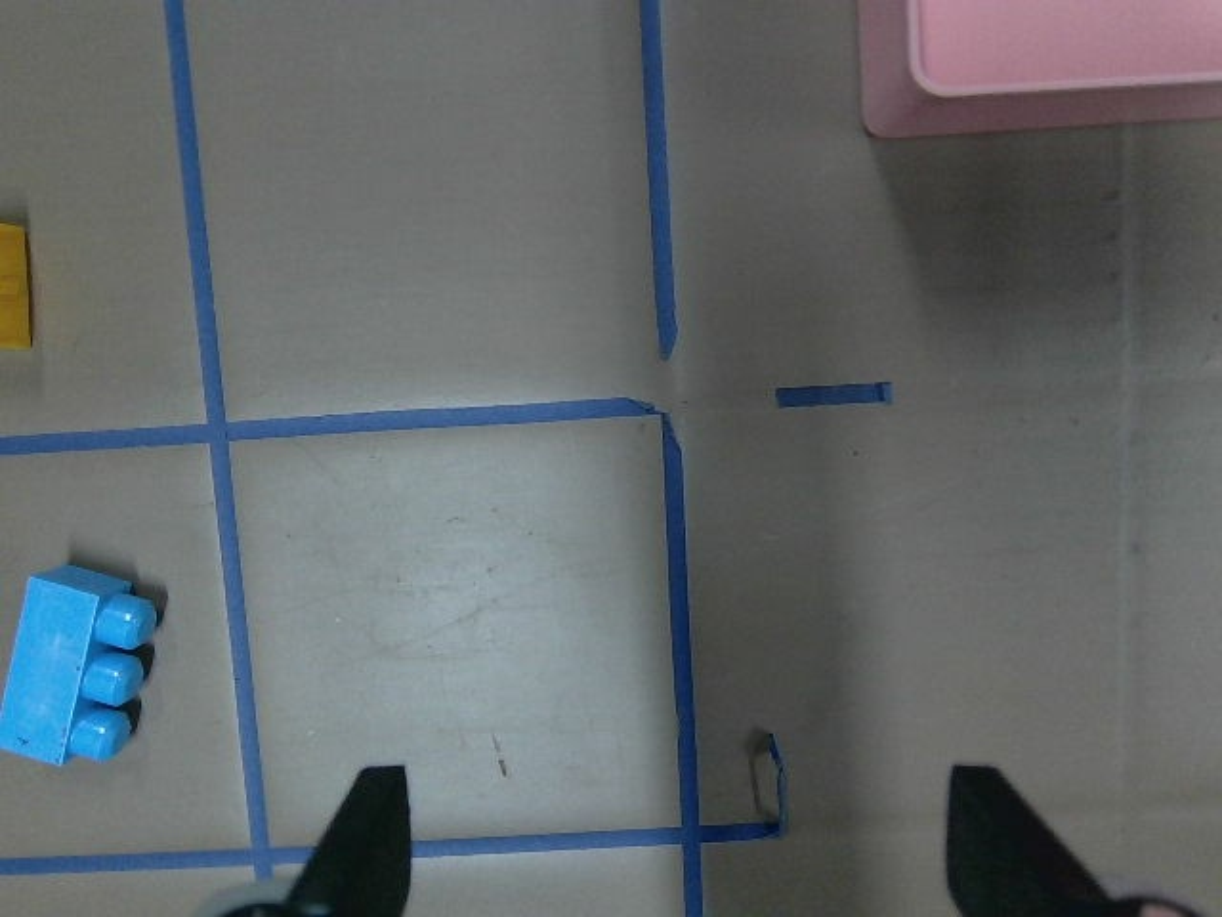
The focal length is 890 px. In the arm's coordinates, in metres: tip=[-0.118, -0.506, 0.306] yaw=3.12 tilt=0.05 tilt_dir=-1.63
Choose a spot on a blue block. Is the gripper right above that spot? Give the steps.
Blue block: at (73, 673)
Spot straight below the gripper: (643, 532)
Error right in the picture ≈ -0.295 m
Error up in the picture ≈ -0.063 m
Picture right, in the arm's axes = (cos(yaw), sin(yaw)) = (cos(3.12), sin(3.12)) = (-1.000, 0.022)
Picture up, in the arm's axes = (-sin(yaw), cos(yaw)) = (-0.022, -1.000)
Move = error right × picture right + error up × picture up = -0.295 × (-1.000, 0.022) + (-0.063) × (-0.022, -1.000) = (0.296, 0.057) m
Target = tip + move = (-0.118, -0.506) + (0.296, 0.057) = (0.178, -0.449) m
Distance to move = √(0.296² + 0.057²) = 0.301 m
Lined up (within 0.02 m)? 0.301 ≥ 0.02, so no
